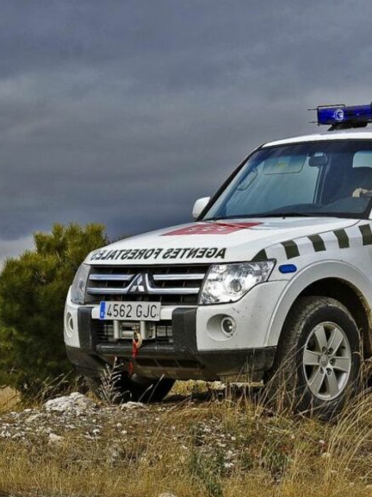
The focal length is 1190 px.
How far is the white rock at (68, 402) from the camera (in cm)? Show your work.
Opposite edges: (43, 404), (94, 404)
True size ≈ 38.3 cm
Size in the image = 94 - 43 = 51 px
Distance from the camera = focal length * true size / size in the image = 1190 * 38.3 / 51 = 893.7 cm
